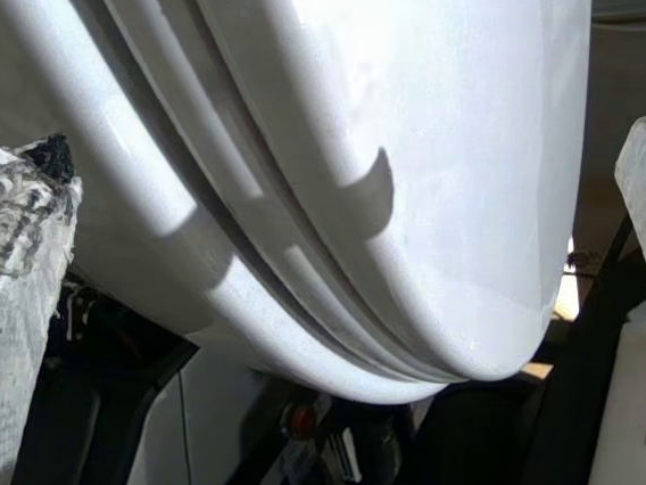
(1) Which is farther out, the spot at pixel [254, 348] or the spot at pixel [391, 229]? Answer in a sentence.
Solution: Of the pair the spot at pixel [254, 348] and the spot at pixel [391, 229], the one farther out is the spot at pixel [254, 348].
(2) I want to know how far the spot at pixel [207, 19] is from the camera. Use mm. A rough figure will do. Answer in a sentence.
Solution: The picture puts the spot at pixel [207, 19] at a depth of 123 millimetres.
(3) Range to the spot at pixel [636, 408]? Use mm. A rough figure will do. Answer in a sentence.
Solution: As far as I can tell, the spot at pixel [636, 408] is 416 millimetres from the camera.
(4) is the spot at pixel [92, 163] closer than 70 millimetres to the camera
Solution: no
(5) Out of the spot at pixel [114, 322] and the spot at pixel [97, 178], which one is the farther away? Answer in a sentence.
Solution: Of the two, the spot at pixel [114, 322] and the spot at pixel [97, 178], the farther is the spot at pixel [114, 322].
